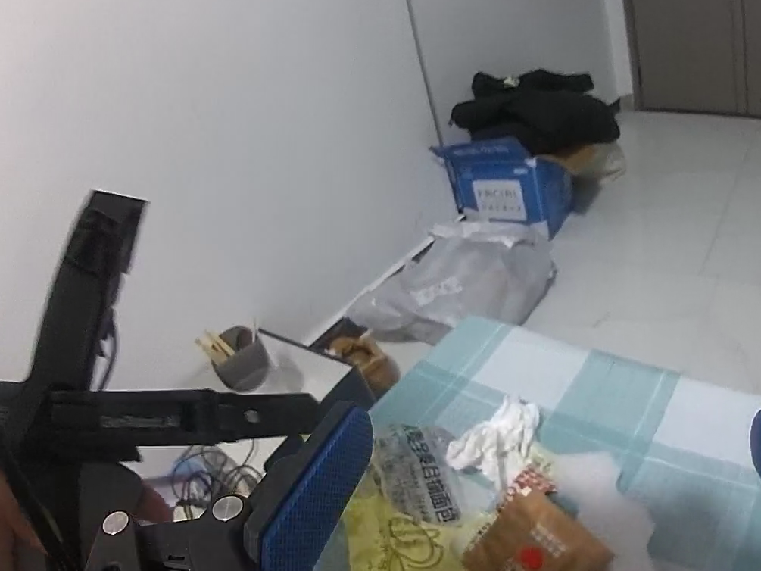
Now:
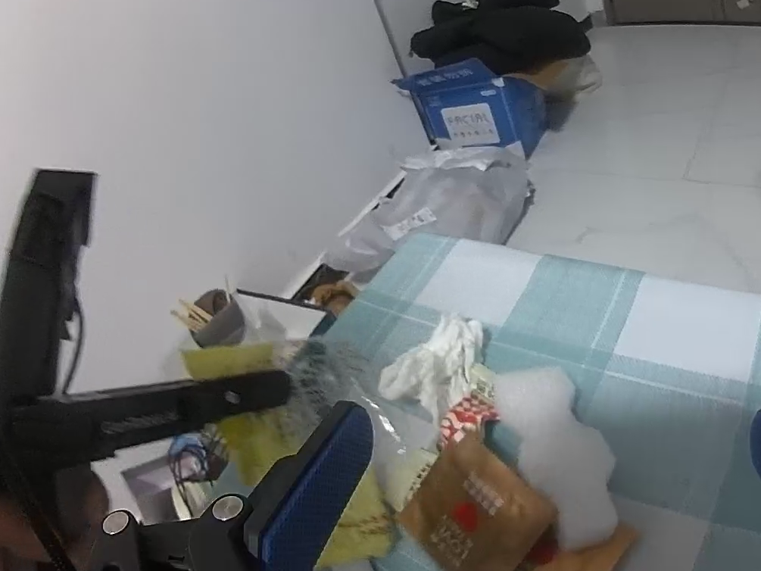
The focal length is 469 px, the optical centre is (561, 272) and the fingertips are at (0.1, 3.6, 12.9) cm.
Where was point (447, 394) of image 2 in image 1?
[504, 466]
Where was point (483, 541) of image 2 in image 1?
out of view
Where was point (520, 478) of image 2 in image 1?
[580, 527]
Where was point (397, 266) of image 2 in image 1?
[453, 344]
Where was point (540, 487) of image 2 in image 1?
[597, 536]
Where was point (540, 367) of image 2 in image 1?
[590, 451]
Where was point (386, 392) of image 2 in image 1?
[453, 462]
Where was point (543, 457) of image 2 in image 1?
[595, 518]
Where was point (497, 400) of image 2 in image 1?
[553, 474]
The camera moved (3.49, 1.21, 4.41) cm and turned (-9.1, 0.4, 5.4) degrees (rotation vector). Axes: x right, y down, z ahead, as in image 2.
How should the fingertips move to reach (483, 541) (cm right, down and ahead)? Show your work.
Match in image 1: out of view, so can't triangulate
Estimated depth ≈ 16.8 cm
Right of the camera ≈ -3.2 cm
Down from the camera ≈ 11.0 cm
From the fingertips = (right, down, depth) - fingertips = (-3.2, 11.0, 16.8) - (0.1, 3.6, 12.9) = (-3.3, 7.4, 3.9) cm
Would closing now pinch that exact spot? no
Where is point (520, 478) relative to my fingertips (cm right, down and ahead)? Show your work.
Match in image 1: (580, 527)
Lens distortion: too large to triangulate
Estimated depth ≈ 17.8 cm
Right of the camera ≈ -1.7 cm
Down from the camera ≈ 8.4 cm
From the fingertips = (right, down, depth) - fingertips = (-1.7, 8.4, 17.8) - (0.1, 3.6, 12.9) = (-1.8, 4.8, 4.9) cm
Would closing now pinch that exact spot? no
